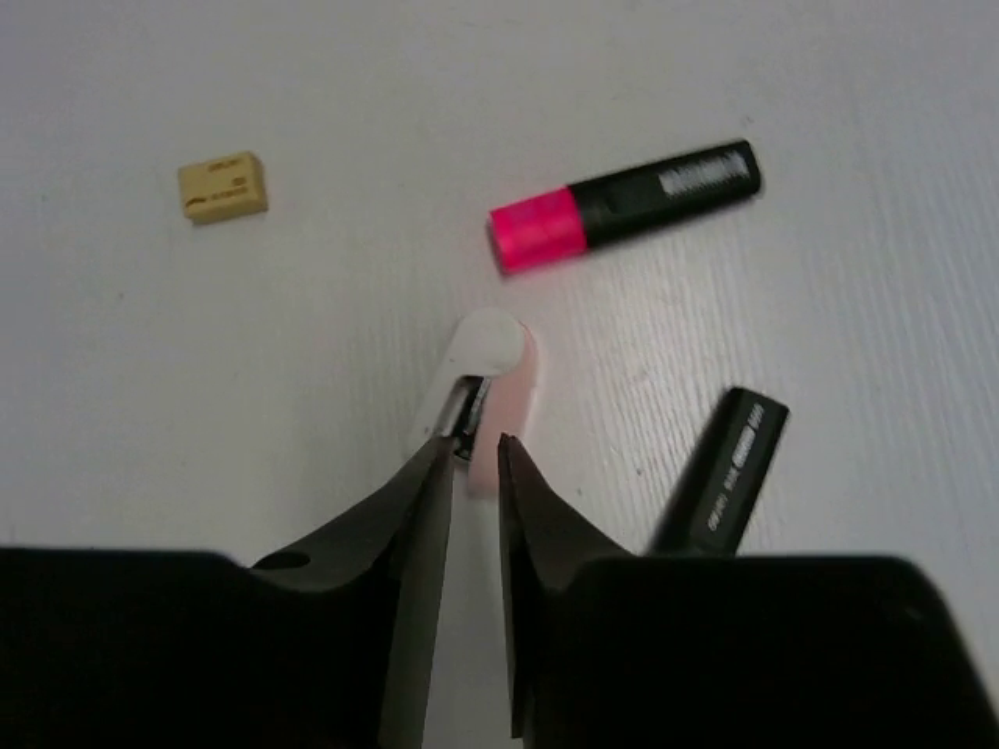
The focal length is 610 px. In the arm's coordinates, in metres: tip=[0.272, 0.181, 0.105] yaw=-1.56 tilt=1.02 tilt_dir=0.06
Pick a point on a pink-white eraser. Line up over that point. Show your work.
Pink-white eraser: at (487, 376)
Where the gripper would land: (500, 456)
Error right in the picture ≈ -0.003 m
Error up in the picture ≈ 0.028 m
Picture right, in the arm's axes = (cos(yaw), sin(yaw)) = (cos(-1.56), sin(-1.56)) = (0.011, -1.000)
Picture up, in the arm's axes = (-sin(yaw), cos(yaw)) = (1.000, 0.011)
Move = error right × picture right + error up × picture up = -0.003 × (0.011, -1.000) + 0.028 × (1.000, 0.011) = (0.028, 0.003) m
Target = tip + move = (0.272, 0.181) + (0.028, 0.003) = (0.300, 0.184) m
Length of the move = √(0.028² + 0.003²) = 0.028 m
Lined up already (within 0.02 m)? 0.028 ≥ 0.02, so no
